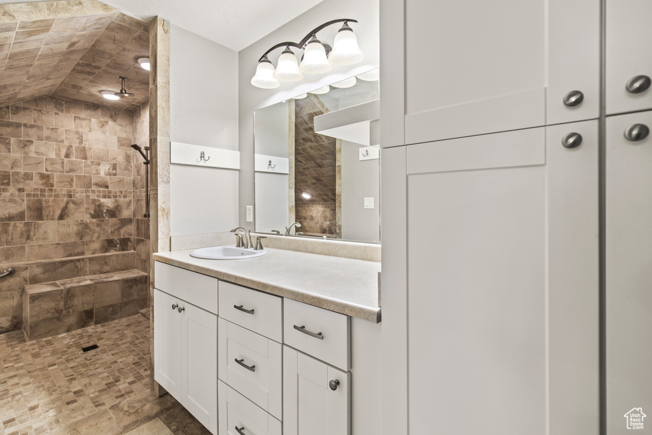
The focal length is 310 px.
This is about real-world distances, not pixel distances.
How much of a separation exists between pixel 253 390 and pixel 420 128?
3.88 ft

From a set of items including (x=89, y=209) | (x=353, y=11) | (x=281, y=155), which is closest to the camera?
(x=353, y=11)

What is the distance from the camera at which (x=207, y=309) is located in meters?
1.54

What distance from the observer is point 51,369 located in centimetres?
231

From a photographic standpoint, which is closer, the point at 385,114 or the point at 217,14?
the point at 385,114

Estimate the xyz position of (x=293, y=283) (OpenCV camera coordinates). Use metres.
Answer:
(-0.13, 0.26, 1.21)

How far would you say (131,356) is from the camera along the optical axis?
8.31 ft

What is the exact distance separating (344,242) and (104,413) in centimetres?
172

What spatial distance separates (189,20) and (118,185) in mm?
2603

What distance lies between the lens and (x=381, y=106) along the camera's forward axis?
87 cm

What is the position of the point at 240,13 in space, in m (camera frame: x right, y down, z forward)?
(-0.55, -1.31, 2.01)

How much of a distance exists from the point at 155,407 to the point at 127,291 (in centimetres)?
195

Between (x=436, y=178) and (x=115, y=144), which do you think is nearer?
(x=436, y=178)

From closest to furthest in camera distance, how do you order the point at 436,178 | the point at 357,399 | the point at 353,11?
the point at 436,178, the point at 357,399, the point at 353,11

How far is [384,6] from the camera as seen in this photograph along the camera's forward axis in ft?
2.81

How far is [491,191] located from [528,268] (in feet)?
0.58

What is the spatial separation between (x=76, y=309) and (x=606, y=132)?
13.3ft

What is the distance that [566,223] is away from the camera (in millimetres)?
607

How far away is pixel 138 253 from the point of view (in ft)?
12.6

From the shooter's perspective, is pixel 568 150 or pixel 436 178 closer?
pixel 568 150

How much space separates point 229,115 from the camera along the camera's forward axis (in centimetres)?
247

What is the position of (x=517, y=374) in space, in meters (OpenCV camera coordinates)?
(0.40, 0.33, 0.66)

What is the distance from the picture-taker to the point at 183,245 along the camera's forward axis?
215 cm
